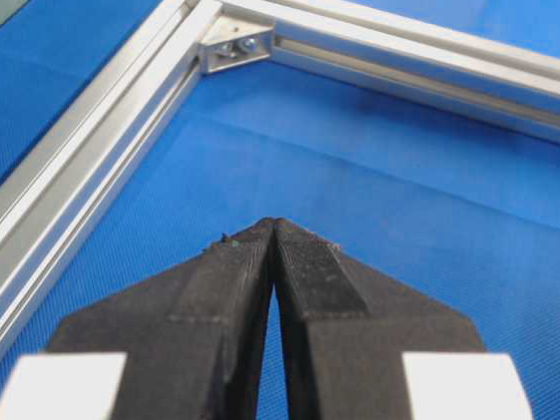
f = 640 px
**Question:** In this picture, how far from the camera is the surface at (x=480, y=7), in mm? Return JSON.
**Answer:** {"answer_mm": 382}

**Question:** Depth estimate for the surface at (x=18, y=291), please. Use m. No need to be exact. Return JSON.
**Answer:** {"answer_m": 0.23}

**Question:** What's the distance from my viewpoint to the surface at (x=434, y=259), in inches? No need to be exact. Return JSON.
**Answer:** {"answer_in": 10}

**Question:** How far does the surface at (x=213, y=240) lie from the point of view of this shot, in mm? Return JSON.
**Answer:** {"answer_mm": 264}

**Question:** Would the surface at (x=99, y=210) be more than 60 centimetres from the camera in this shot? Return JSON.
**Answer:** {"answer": false}

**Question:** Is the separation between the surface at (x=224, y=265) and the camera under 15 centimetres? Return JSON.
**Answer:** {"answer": true}

